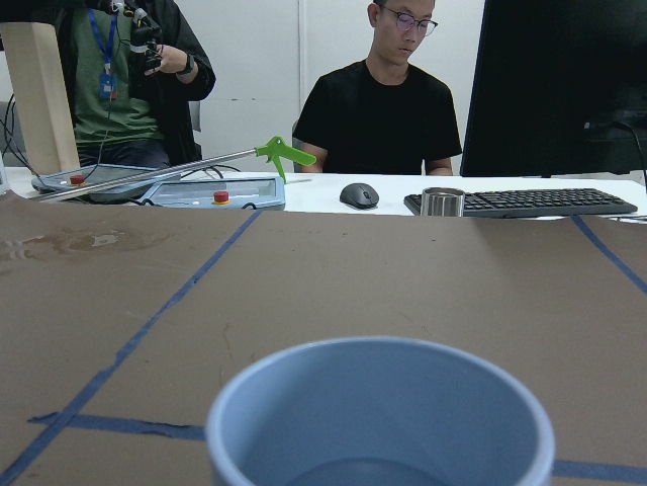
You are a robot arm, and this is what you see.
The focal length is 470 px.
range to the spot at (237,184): 106.4 cm.
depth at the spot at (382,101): 145.4 cm.
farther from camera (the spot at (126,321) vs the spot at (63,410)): The spot at (126,321).
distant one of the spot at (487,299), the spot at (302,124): The spot at (302,124).
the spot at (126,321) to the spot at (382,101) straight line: 124.7 cm.
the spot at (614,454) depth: 23.3 cm.
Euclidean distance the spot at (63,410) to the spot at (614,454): 29.6 cm.
